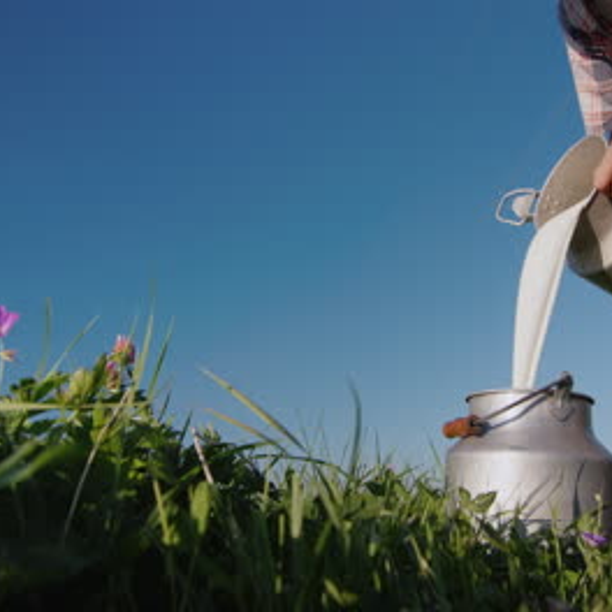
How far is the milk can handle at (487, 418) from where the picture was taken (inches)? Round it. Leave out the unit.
46
